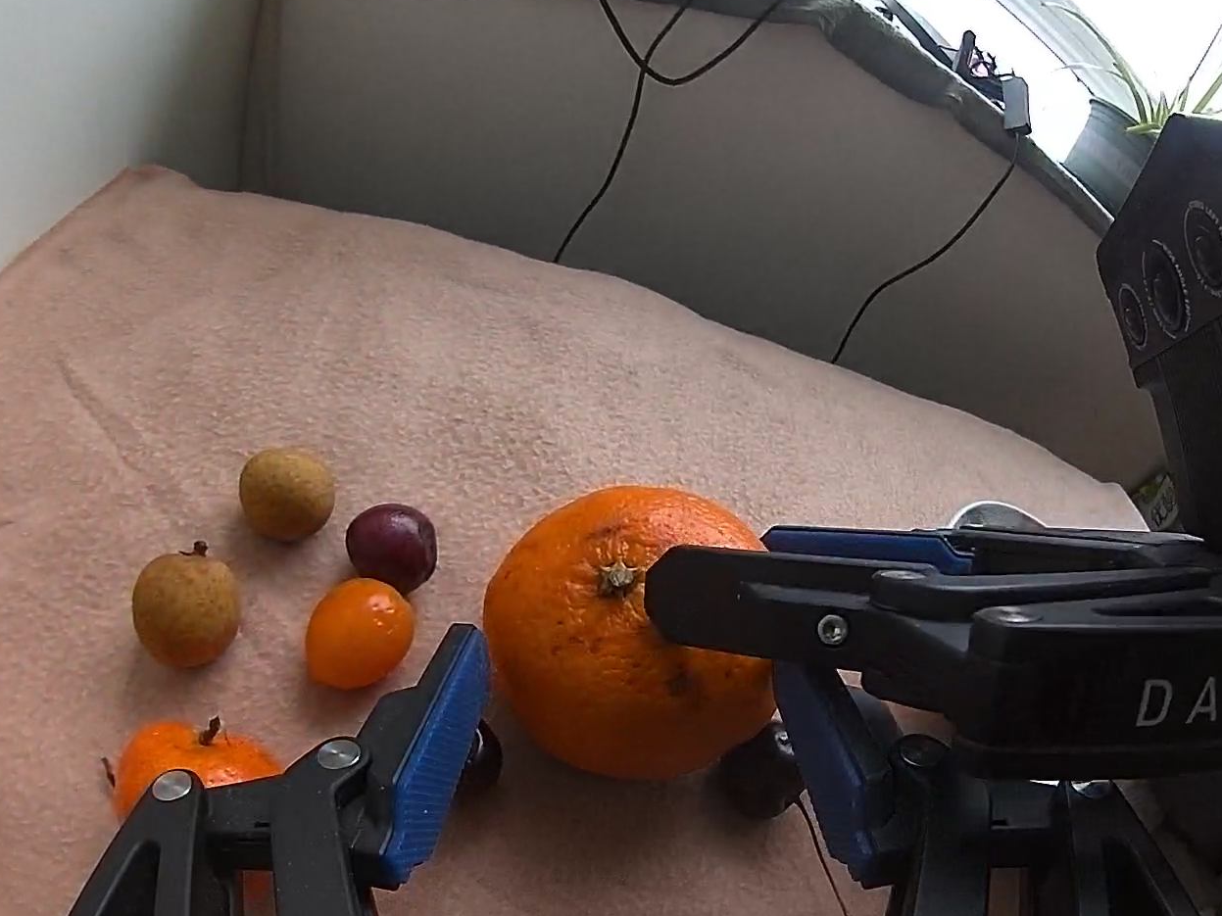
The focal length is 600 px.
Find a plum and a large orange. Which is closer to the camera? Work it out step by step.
Plum: at (392, 542), depth ~ 14.1 cm
Large orange: at (621, 701), depth ~ 11.2 cm
Comparison: 11.2 < 14.1
Closer to the camera: large orange
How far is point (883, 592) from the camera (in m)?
0.08
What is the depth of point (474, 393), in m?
0.20
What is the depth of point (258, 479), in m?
0.13
